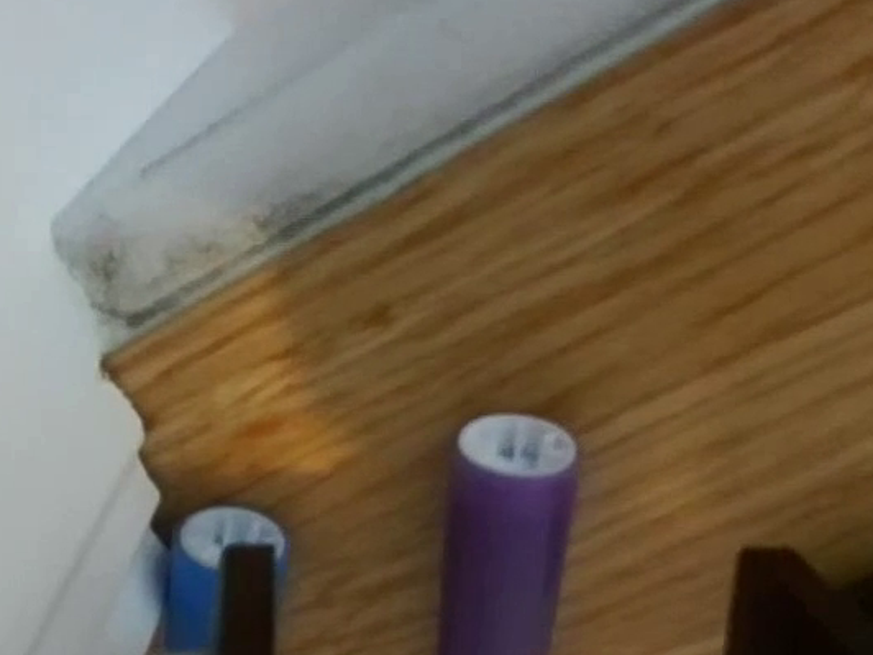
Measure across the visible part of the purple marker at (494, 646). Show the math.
Real size ~ 1.6 cm
Endpoints: (438, 639), (547, 654)
Size in the image = sqrt((547 - 438)**2 + (654 - 639)**2) = 110 px
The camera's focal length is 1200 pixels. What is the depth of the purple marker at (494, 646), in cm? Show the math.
Depth = focal length * real size / size in the image = 1200 * 1.6 / 110 = 17.5 cm
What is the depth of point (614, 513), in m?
0.18
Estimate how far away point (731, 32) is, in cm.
14.2
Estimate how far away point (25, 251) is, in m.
0.18
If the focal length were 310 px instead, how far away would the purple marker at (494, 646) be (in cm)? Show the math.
Depth = focal length * real size / size in the image = 310 * 1.6 / 110 = 4.5 cm
